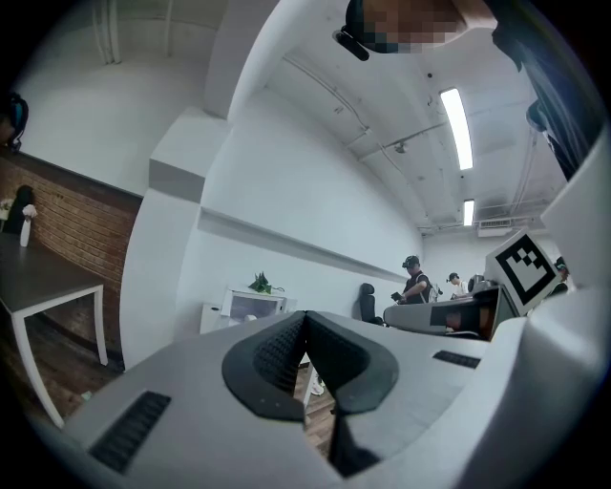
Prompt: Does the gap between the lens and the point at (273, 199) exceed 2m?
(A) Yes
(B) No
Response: (B)

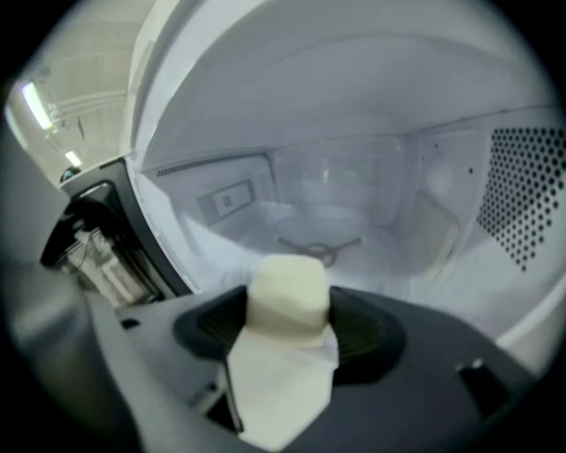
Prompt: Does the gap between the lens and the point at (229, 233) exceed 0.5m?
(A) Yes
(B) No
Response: (B)

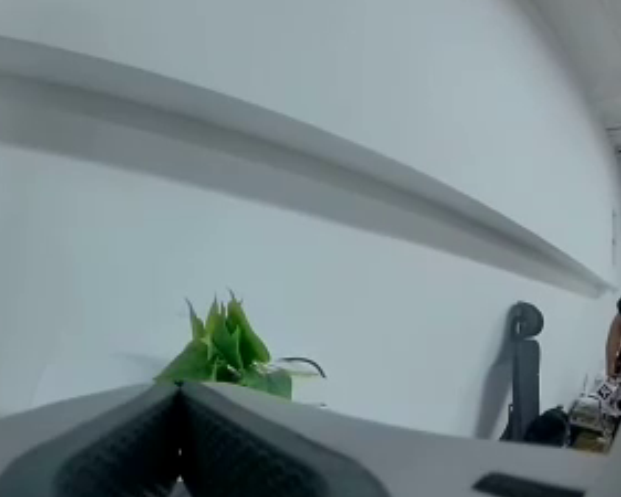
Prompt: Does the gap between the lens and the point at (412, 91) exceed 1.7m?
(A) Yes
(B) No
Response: (B)

